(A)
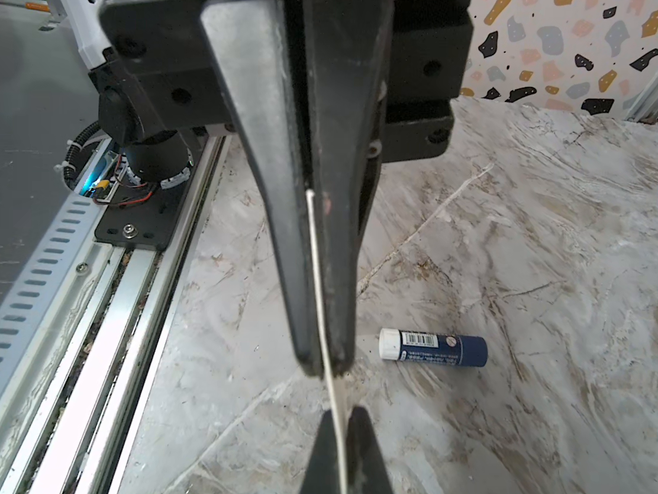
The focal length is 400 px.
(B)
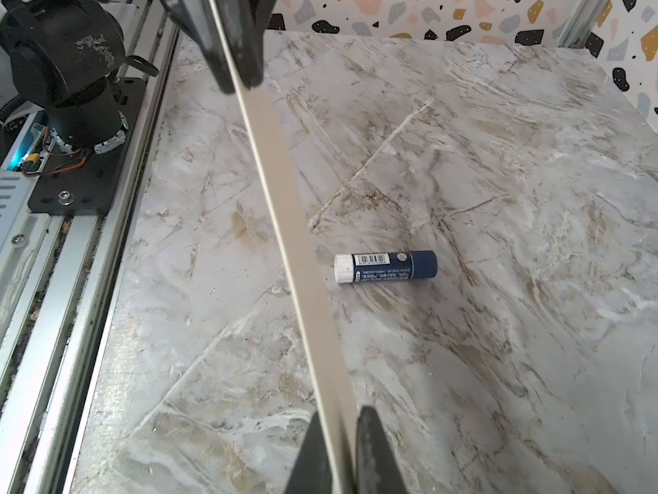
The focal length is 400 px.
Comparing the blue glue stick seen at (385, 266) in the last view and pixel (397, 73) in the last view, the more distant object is pixel (397, 73) in the last view.
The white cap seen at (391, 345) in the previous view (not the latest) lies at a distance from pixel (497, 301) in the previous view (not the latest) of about 14.1 centimetres.
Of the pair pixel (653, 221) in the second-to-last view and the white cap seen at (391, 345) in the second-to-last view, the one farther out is pixel (653, 221) in the second-to-last view.
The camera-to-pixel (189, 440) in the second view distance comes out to 30.9 centimetres.
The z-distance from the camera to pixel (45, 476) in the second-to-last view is 30.9 centimetres.
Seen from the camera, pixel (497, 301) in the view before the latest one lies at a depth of 42.8 centimetres.
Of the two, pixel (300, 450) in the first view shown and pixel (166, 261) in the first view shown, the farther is pixel (166, 261) in the first view shown.
